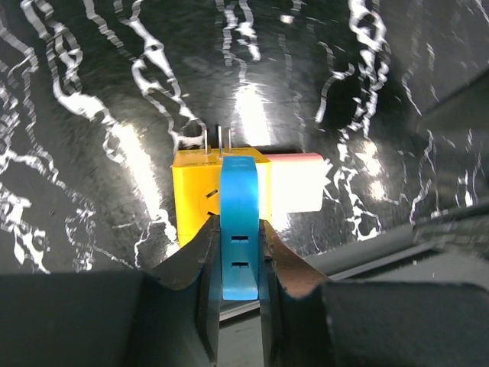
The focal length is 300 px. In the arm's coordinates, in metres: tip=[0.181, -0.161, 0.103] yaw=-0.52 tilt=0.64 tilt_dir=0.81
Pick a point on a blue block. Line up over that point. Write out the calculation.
Blue block: pixel (240, 213)
Going straight down, the gripper lands at: (241, 224)
Gap right in the picture ~ -0.005 m
Gap up in the picture ~ 0.015 m
Picture right, in the arm's axes = (cos(yaw), sin(yaw)) = (cos(-0.52), sin(-0.52)) = (0.868, -0.497)
Picture up, in the arm's axes = (-sin(yaw), cos(yaw)) = (0.497, 0.868)
Move = gap right * picture right + gap up * picture up = -0.005 * (0.868, -0.497) + 0.015 * (0.497, 0.868) = (0.003, 0.016) m
New position = tip + move = (0.181, -0.161) + (0.003, 0.016) = (0.184, -0.145) m
Length of the move = sqrt(0.003**2 + 0.016**2) = 0.016 m
Lined up to begin with (within 0.02 m)? 0.016 < 0.02, so yes
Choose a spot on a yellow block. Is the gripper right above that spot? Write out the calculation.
Yellow block: pixel (195, 171)
Going straight down, the gripper lands at: (241, 224)
Gap right in the picture ~ -0.021 m
Gap up in the picture ~ 0.021 m
Picture right, in the arm's axes = (cos(yaw), sin(yaw)) = (cos(-0.52), sin(-0.52)) = (0.868, -0.497)
Picture up, in the arm's axes = (-sin(yaw), cos(yaw)) = (0.497, 0.868)
Move = gap right * picture right + gap up * picture up = -0.021 * (0.868, -0.497) + 0.021 * (0.497, 0.868) = (-0.008, 0.029) m
New position = tip + move = (0.181, -0.161) + (-0.008, 0.029) = (0.173, -0.132) m
Length of the move = sqrt((-0.008)**2 + 0.029**2) = 0.030 m
Lined up (within 0.02 m)? 0.030 >= 0.02, so no
